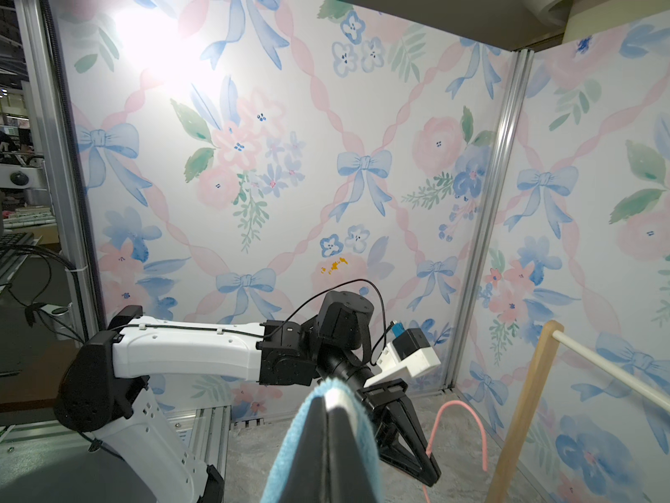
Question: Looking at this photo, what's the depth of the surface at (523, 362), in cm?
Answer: 74.0 centimeters

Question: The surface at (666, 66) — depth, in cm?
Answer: 49.2 centimeters

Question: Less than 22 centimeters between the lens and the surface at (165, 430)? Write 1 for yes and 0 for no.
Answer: 0

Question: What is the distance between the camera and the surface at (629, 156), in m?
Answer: 0.538 meters

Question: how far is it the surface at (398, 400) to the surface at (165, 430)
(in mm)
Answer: 352 millimeters

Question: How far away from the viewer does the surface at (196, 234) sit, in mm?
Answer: 645 millimeters

